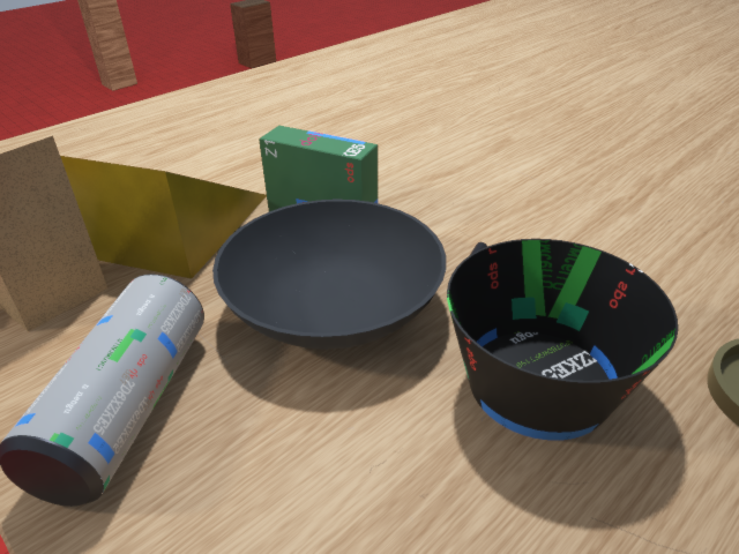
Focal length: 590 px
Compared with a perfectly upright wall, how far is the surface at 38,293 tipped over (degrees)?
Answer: about 0 deg
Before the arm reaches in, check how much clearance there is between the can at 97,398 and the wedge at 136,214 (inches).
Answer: about 2.3 inches
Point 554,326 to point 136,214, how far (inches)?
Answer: about 12.0 inches
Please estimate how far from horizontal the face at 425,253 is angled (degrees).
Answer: about 60 deg
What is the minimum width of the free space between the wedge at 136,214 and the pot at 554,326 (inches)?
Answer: about 8.0 inches
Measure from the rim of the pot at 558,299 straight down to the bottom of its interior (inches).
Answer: about 2.5 inches
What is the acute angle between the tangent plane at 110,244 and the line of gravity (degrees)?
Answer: about 0 deg
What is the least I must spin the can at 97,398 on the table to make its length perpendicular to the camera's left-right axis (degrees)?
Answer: about 11 deg
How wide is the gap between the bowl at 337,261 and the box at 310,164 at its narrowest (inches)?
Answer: about 0.5 inches
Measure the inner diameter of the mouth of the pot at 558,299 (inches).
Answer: about 4.7 inches
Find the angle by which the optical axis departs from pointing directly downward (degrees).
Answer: about 53 deg
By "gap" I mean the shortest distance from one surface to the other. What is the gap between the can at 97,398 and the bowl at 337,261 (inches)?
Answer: about 0.5 inches
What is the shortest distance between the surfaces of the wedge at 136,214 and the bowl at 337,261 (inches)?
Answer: about 1.5 inches
